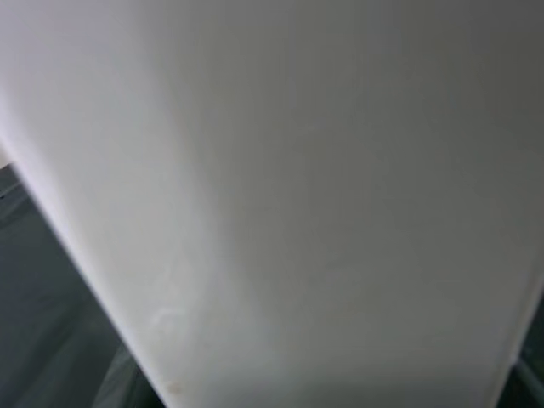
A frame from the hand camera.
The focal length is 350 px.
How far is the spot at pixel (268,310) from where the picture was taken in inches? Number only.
3
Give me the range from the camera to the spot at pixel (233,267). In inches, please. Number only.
3
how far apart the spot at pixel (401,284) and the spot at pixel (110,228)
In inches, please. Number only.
2
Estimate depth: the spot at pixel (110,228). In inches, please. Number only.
3
